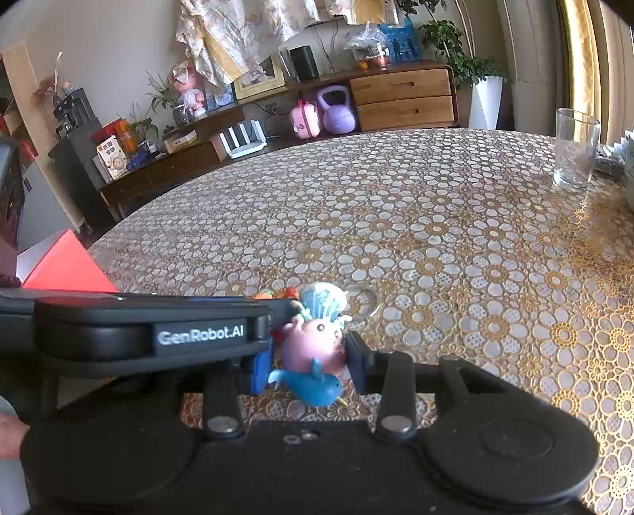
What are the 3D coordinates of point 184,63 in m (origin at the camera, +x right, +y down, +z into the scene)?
(-0.803, -1.314, 1.402)

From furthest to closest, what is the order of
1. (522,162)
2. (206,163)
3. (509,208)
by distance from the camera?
(206,163) → (522,162) → (509,208)

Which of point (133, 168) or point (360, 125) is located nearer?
point (360, 125)

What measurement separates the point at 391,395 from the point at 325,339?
65 millimetres

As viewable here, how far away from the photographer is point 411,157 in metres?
0.34

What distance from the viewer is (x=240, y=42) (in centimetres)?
131.7

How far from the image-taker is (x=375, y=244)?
0.23 m

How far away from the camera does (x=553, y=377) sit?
0.371ft

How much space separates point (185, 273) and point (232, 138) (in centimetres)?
166.3

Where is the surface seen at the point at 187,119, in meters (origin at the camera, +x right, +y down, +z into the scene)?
(-0.791, -0.970, 1.595)

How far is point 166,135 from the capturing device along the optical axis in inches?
60.44

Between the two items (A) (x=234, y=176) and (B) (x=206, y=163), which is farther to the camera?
(B) (x=206, y=163)

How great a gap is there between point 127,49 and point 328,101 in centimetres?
158.3

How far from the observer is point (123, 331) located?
0.07 meters

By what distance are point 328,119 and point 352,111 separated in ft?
0.43

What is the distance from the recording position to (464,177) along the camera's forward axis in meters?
0.27

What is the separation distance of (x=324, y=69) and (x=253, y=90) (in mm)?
457

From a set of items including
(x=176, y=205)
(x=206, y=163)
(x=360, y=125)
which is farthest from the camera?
(x=206, y=163)

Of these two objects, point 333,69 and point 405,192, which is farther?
point 333,69

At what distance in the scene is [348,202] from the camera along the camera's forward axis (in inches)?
11.57

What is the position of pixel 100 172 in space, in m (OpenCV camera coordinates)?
(-1.665, -0.777, 1.808)

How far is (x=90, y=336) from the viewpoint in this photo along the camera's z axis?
6.2 centimetres

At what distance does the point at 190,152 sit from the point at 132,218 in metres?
1.35
